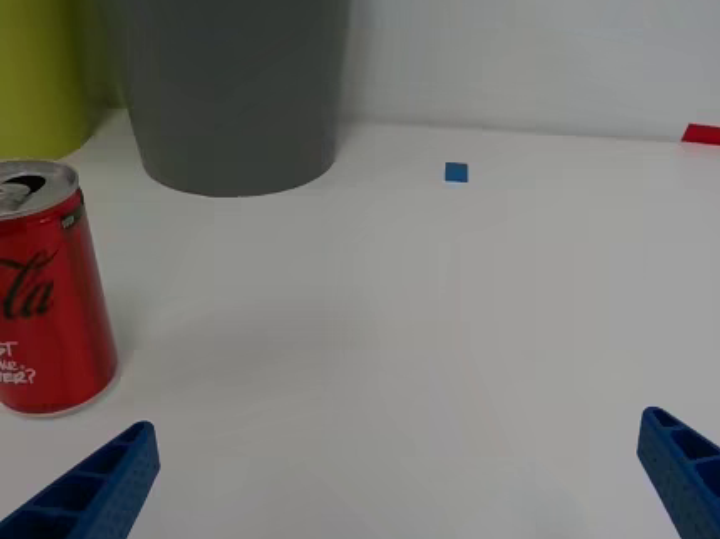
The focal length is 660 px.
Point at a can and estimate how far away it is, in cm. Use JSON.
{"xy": [46, 290], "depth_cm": 25.9}
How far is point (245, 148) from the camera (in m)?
0.474
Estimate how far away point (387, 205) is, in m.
0.493
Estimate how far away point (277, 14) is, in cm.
42.6
